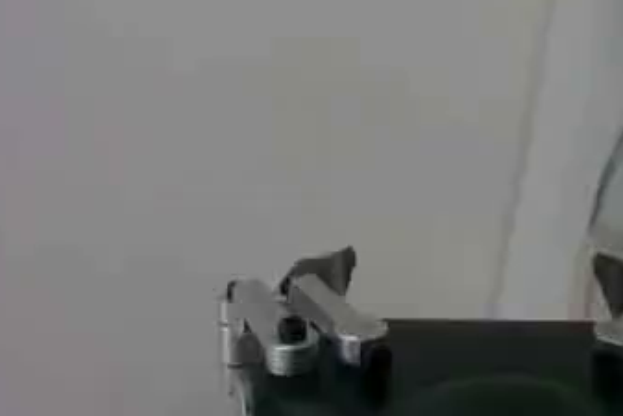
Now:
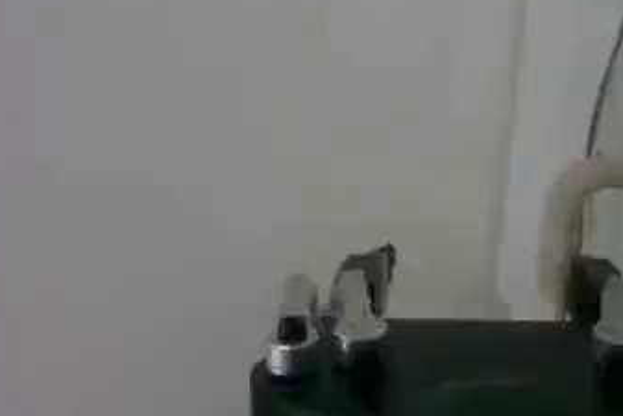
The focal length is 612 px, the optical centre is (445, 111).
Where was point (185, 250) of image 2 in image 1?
[221, 290]
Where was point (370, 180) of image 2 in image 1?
[391, 232]
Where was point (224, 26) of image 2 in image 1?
[275, 93]
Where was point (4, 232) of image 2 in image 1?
[60, 267]
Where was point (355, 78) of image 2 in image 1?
[385, 142]
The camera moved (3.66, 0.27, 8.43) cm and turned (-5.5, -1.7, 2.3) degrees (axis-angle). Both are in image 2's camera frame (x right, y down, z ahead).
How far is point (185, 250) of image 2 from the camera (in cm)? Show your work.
Match in image 1: (221, 290)
Lens distortion: small
Without the rotation = (221, 290) rotated by (5.5, 1.7, -2.3) degrees = (252, 234)
Shift in x = 252 - 185 = 67 px
Pixels from centre = 252 - 445 = -193 px
Depth = (focal length * move right - pixels from centre * move ahead) / shift = (612 * 3.66 - (-193) * 8.43) / 67 = (2239.92 - (-1626.99)) / 67 = 3866.91 / 67 = 57.7 cm
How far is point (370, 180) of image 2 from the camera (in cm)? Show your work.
Match in image 1: (391, 232)
Lens distortion: small
Without the rotation = (391, 232) rotated by (5.5, 1.7, -2.3) degrees = (414, 173)
Shift in x = 414 - 370 = 44 px
Pixels from centre = 414 - 445 = -31 px
Depth = (focal length * move right - pixels from centre * move ahead) / shift = (612 * 3.66 - (-31) * 8.43) / 44 = (2239.92 - (-261.33)) / 44 = 2501.25 / 44 = 56.8 cm
